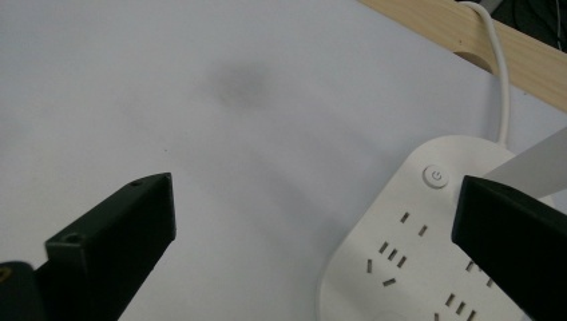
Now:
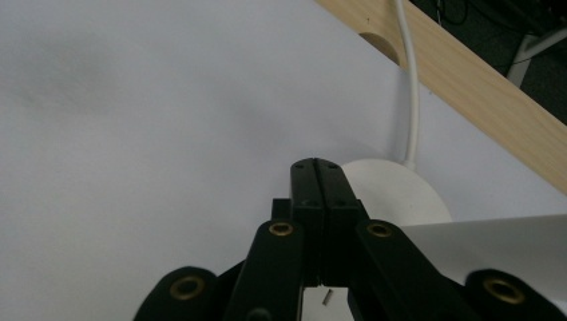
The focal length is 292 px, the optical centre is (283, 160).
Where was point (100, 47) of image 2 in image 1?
[262, 69]
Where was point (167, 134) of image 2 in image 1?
[302, 121]
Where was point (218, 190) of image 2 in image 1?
[337, 159]
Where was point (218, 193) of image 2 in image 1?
[337, 161]
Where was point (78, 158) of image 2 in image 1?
[248, 134]
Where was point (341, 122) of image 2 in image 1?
[435, 116]
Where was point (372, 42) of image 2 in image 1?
[466, 58]
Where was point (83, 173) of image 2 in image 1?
[250, 142]
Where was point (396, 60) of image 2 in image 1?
[489, 70]
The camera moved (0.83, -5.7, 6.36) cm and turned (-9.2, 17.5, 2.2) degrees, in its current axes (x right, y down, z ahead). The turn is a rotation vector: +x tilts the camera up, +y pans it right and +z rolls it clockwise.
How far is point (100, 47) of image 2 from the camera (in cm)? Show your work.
Same point in image 1: (262, 69)
Lens distortion: small
Without the rotation = (262, 69) rotated by (9.2, -17.5, -2.2) degrees = (157, 7)
Shift in x = 157 − 100 = 57 px
Pixels from centre = 157 − 283 = -126 px
Depth = (focal length × move right − pixels from centre × move ahead) ÷ shift = (292 × 0.83 − (-126) × 6.36) ÷ 57 = (242.36 − (-801.36)) ÷ 57 = 1043.72 ÷ 57 = 18.3 cm
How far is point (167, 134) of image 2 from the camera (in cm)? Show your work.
Same point in image 1: (302, 121)
Lens distortion: small
Without the rotation = (302, 121) rotated by (9.2, -17.5, -2.2) degrees = (208, 71)
Shift in y = 71 − 134 = -63 px
Pixels from centre = 71 − 160 = -89 px
Depth = (focal length × move down − pixels from centre × move ahead) ÷ shift = (292 × (-5.7) − (-89) × 6.36) ÷ (-63) = (-1664.4 − (-566.04)) ÷ (-63) = -1098.36 ÷ (-63) = 17.4 cm
